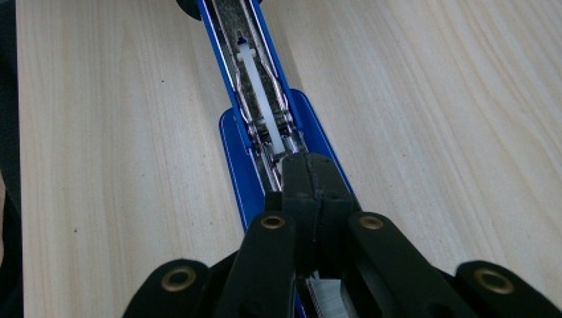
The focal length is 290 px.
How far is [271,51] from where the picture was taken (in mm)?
126

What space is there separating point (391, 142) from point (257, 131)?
2.88 inches

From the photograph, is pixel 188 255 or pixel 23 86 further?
pixel 23 86

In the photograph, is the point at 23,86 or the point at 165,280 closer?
the point at 165,280

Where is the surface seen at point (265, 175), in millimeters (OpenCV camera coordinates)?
(-5, 6, 107)

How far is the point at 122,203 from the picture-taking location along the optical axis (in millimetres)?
148

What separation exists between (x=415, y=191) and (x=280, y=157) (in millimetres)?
77

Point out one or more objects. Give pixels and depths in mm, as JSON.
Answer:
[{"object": "pale ridged strip", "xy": [325, 292], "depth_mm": 97}, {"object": "stapler", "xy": [265, 119], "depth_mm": 122}]

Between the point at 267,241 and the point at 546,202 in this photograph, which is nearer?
the point at 267,241

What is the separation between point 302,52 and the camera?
167 mm

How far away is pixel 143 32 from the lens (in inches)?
6.94

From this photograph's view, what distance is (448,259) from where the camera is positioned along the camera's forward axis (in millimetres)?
133

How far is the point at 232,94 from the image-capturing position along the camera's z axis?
123mm

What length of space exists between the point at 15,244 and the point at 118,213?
9.5 centimetres

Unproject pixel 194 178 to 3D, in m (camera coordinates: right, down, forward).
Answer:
(-0.045, 0.010, 0.150)

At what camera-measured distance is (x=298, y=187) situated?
81 millimetres

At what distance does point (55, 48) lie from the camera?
0.176 m

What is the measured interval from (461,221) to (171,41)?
7.36 inches
